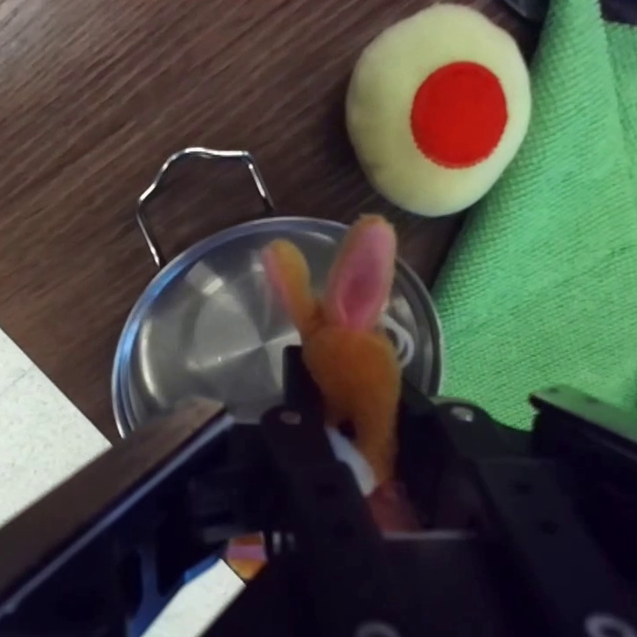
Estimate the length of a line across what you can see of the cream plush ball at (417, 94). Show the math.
Real span ≈ 5.0 cm
Opposite edges: (362, 54), (509, 161)
Span in the image = √((509 − 362)² + (161 − 54)²) = 182 px
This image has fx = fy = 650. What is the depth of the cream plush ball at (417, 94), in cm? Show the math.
Distance = focal length × real span / span in the image = 650 × 5.0 / 182 = 17.9 cm
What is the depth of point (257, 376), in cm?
21.4
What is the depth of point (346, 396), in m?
0.146
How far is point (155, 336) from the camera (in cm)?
20.3
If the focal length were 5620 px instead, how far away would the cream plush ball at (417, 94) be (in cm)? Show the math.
Distance = focal length × real span / span in the image = 5620 × 5.0 / 182 = 154.4 cm
